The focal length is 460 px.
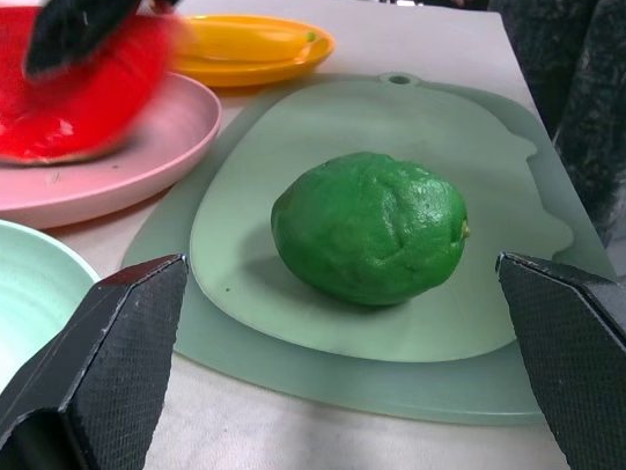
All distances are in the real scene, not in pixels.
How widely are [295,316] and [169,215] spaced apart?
0.09m

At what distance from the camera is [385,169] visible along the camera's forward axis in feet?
0.50

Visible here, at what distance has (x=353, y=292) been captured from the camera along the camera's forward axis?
0.507 ft

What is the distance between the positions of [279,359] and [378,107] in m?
0.24

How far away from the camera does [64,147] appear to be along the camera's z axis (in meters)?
0.25

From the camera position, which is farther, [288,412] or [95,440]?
[288,412]

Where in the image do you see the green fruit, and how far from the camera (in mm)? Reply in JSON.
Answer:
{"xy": [369, 228], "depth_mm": 143}

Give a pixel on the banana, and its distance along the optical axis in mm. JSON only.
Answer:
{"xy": [309, 36], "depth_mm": 427}

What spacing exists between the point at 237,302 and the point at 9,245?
0.296 feet

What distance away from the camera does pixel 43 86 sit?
0.23 m

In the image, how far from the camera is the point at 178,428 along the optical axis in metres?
0.14

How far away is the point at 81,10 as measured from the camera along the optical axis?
0.674 ft

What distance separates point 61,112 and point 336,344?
0.20 meters

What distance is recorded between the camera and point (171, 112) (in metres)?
0.31

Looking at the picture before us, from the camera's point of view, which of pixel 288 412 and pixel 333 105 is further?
pixel 333 105

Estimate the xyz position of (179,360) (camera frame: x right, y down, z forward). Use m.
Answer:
(-0.046, 0.043, 0.156)

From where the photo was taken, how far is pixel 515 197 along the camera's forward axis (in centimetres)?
24.7

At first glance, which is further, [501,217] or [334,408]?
[501,217]

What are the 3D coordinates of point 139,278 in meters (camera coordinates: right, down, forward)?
(-0.031, 0.008, 0.081)
